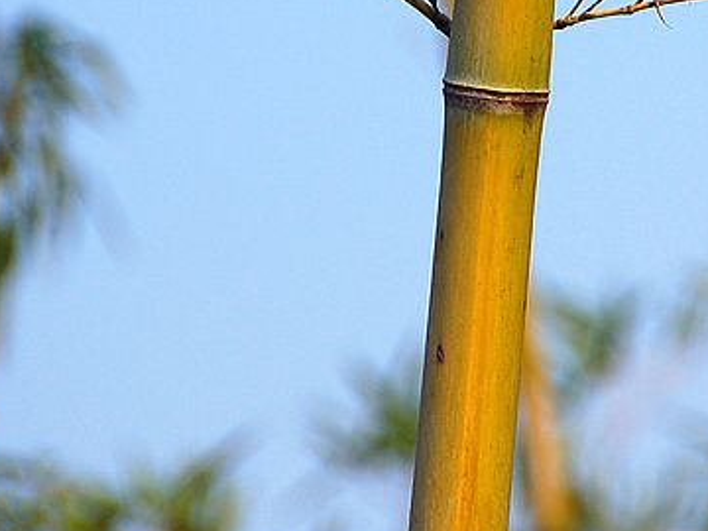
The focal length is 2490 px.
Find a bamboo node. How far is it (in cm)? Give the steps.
Location: (496, 97)
Edge pixels: (441, 89), (547, 103)
Apparent span = √((547 − 441)² + (103 − 89)²) = 107 px
True span ≈ 4.2 cm
Distance = focal length × true span / apparent span = 2490 × 4.2 / 107 = 97.7 cm
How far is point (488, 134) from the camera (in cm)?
97.1
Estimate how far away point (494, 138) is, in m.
0.972
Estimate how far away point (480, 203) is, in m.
0.971
